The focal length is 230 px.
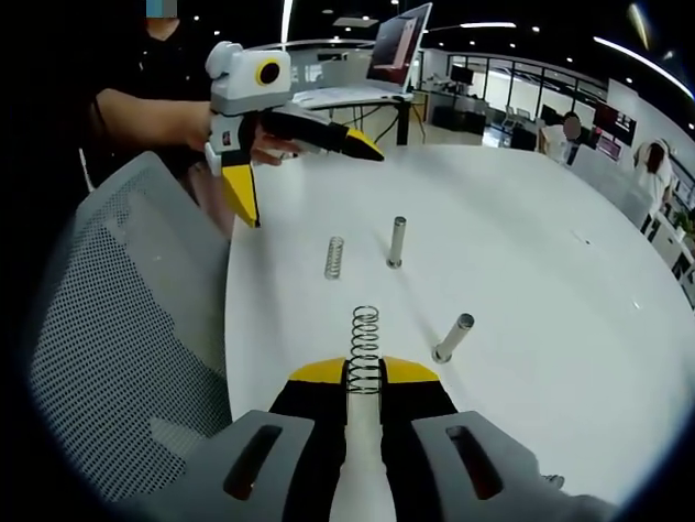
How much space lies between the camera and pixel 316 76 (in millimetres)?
3775

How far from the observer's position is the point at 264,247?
280 millimetres

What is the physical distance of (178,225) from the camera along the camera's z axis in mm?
210

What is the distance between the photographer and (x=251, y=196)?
0.14 meters

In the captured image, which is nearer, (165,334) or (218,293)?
(165,334)

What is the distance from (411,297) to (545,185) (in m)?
0.60

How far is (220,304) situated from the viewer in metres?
0.23

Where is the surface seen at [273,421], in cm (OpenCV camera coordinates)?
(-2.2, 4.7, 5.5)

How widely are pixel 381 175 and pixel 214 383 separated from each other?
42.1cm

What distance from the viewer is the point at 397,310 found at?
0.685 feet

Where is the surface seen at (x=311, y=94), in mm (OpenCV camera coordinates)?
(-98, -437, 495)

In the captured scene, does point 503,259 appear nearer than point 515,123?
Yes

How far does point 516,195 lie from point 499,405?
0.43 metres

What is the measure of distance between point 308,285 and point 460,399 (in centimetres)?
17.6

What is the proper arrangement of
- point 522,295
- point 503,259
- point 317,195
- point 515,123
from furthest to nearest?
point 515,123 → point 317,195 → point 503,259 → point 522,295

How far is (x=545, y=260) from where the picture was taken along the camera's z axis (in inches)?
9.66

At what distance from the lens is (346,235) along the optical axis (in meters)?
0.29

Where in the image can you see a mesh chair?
(127, 327)
